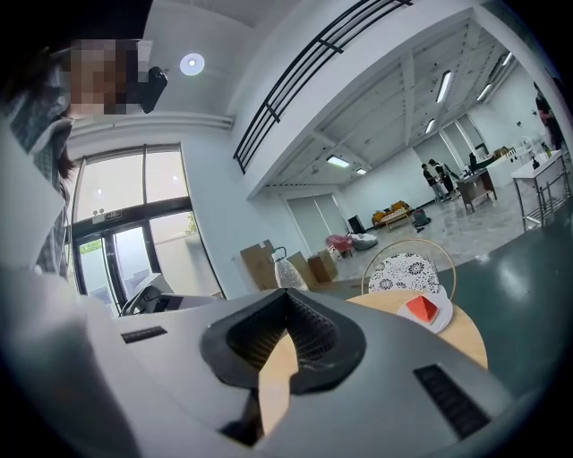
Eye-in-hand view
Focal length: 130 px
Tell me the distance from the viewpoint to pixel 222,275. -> 2.10 m
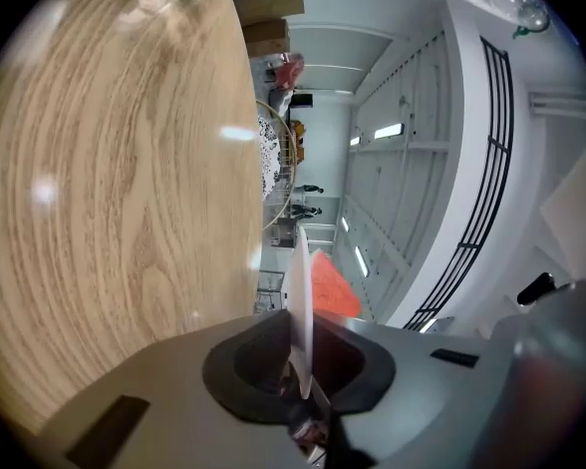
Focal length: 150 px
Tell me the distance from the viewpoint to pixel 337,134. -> 4.99 m
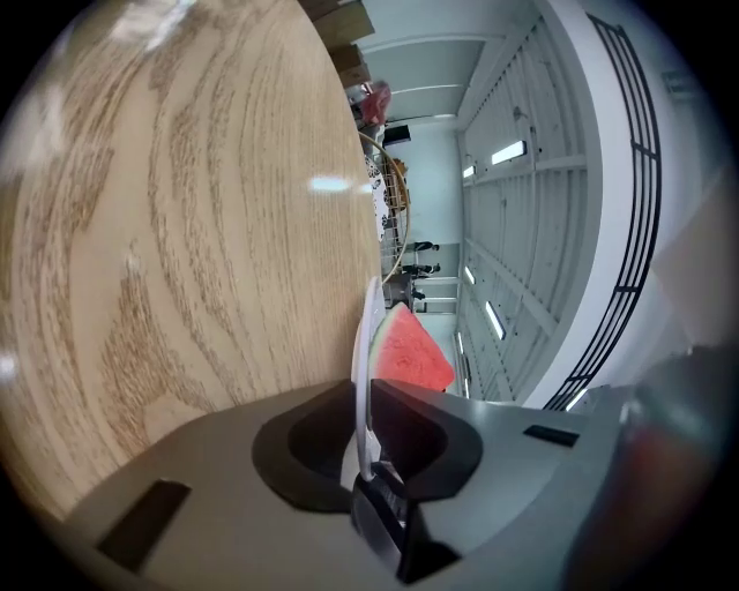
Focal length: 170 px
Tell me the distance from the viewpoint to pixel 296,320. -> 0.07 m
